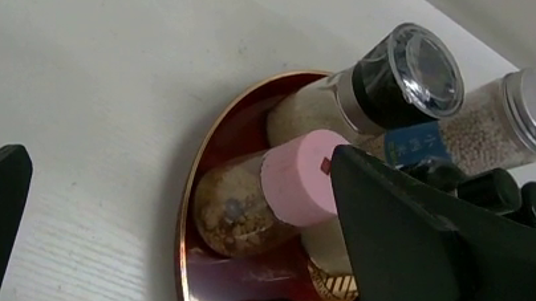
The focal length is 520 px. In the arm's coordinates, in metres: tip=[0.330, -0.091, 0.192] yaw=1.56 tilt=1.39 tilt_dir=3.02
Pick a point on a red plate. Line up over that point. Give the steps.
Red plate: pixel (214, 284)
Where the gripper would land: (24, 259)
Offset right in the picture ≈ 0.120 m
Offset up in the picture ≈ -0.007 m
Picture right, in the arm's axes = (cos(yaw), sin(yaw)) = (cos(1.56), sin(1.56)) = (0.011, 1.000)
Picture up, in the arm's axes = (-sin(yaw), cos(yaw)) = (-1.000, 0.011)
Move = offset right × picture right + offset up × picture up = 0.120 × (0.011, 1.000) + (-0.007) × (-1.000, 0.011) = (0.008, 0.120) m
Goal = tip + move = (0.330, -0.091) + (0.008, 0.120) = (0.338, 0.029) m
Distance to move = √(0.008² + 0.120²) = 0.120 m
Lined up already (within 0.02 m)? 0.120 ≥ 0.02, so no
